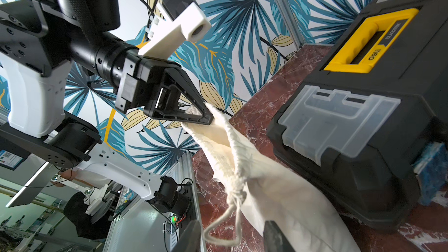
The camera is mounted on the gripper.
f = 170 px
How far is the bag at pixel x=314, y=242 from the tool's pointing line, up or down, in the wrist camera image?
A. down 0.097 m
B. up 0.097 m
A
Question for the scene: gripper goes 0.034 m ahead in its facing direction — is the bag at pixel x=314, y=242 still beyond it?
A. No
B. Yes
B
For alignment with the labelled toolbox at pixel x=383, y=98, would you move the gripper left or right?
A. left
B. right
B
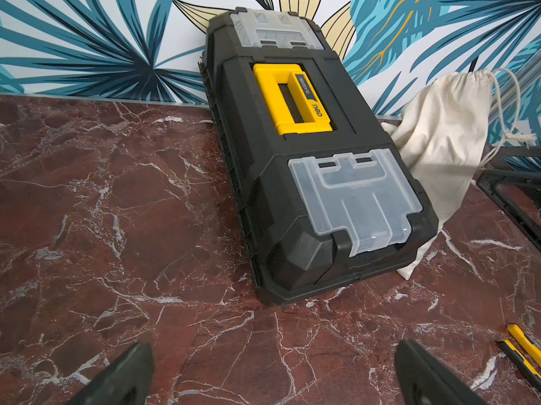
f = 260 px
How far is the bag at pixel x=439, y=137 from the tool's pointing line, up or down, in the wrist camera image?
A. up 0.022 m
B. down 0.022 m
A
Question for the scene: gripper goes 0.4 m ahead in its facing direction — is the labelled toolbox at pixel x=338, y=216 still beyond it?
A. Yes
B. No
B
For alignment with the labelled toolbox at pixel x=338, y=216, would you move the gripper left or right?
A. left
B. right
B
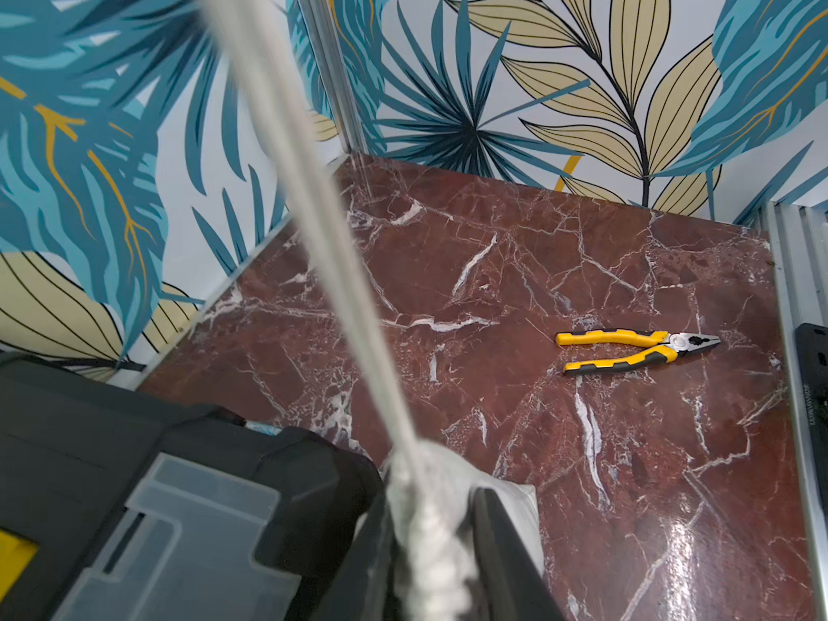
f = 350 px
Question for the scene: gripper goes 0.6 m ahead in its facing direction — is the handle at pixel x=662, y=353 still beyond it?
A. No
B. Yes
A
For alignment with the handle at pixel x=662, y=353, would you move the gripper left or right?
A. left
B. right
B
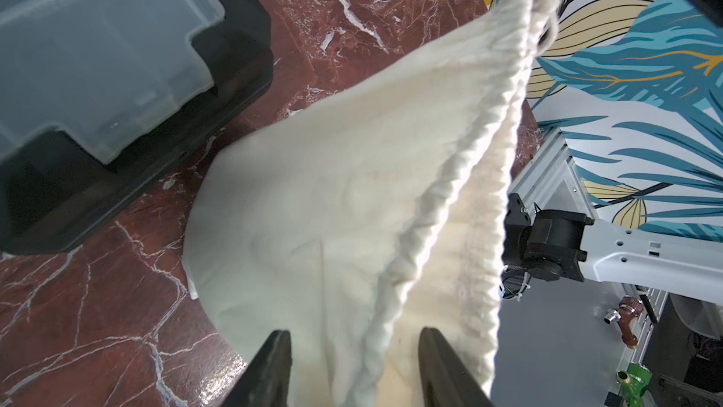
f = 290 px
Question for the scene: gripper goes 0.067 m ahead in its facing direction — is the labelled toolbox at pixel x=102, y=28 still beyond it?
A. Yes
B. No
A
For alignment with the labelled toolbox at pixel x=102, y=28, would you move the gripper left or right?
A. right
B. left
B
